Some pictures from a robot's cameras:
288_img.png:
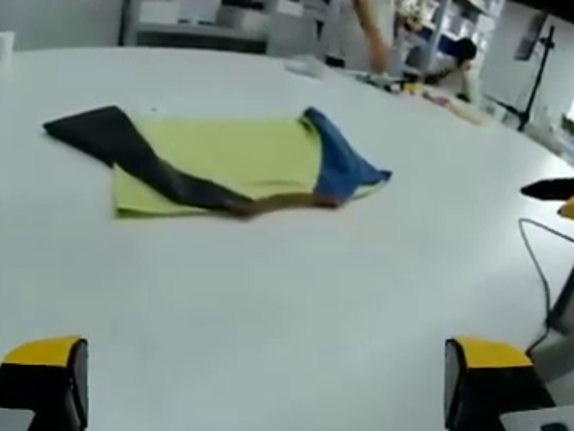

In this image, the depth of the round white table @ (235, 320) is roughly 9.8 in.
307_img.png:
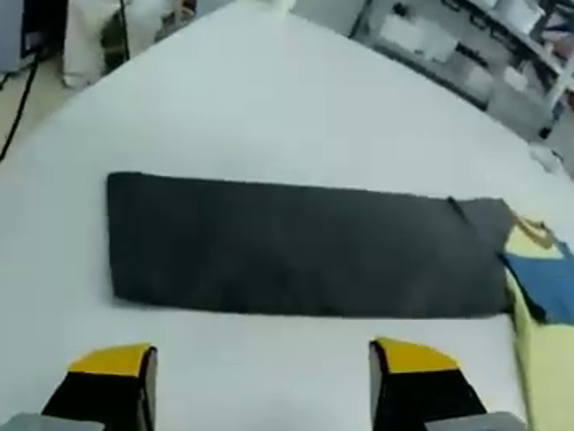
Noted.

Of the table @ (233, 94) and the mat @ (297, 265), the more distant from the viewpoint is the table.
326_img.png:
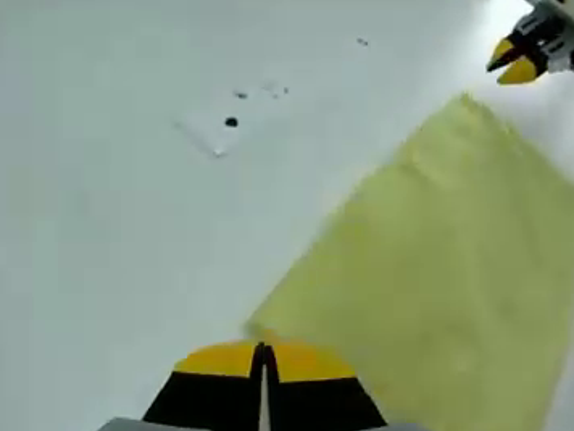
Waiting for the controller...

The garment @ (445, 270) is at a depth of 8.7 in.
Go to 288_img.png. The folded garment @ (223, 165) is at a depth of 16.7 in.
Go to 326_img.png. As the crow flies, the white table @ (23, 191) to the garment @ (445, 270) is 11.8 in.
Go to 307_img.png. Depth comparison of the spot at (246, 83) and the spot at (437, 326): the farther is the spot at (246, 83).
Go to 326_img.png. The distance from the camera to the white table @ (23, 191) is 7.3 in.
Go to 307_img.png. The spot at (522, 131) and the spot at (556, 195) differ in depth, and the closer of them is the spot at (556, 195).
